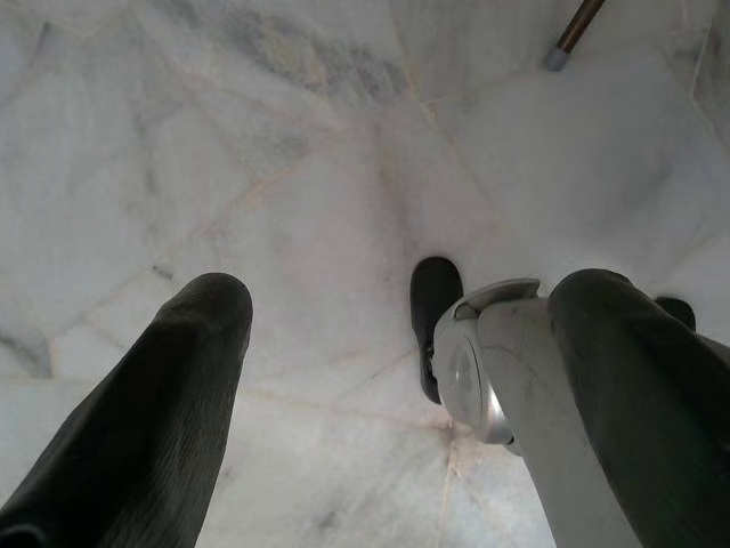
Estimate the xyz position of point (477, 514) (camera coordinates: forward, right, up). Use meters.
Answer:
(0.601, 0.141, -0.313)

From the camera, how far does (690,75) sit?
0.59 metres

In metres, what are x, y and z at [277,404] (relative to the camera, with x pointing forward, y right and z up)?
(0.611, -0.119, -0.173)

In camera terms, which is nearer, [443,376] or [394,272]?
[443,376]

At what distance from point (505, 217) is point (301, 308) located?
28.7 centimetres

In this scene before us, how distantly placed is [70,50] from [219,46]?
203 millimetres

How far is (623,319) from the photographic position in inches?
3.16

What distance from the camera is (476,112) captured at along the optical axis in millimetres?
589

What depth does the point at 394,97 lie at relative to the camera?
59.2 cm

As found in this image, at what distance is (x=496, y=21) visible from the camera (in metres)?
0.59

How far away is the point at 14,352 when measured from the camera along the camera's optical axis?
24.87 inches

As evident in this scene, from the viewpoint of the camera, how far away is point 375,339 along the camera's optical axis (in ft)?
1.98

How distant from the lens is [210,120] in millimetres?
603

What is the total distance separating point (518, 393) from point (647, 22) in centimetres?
61.5

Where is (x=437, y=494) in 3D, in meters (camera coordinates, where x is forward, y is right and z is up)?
(0.603, 0.089, -0.288)

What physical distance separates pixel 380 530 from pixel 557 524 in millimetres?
543

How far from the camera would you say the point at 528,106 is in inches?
23.12

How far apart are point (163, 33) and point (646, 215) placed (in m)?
0.67

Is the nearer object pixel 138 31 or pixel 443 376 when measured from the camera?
pixel 443 376

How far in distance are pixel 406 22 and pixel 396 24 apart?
0.044ft

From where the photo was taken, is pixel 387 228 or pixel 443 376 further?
pixel 387 228
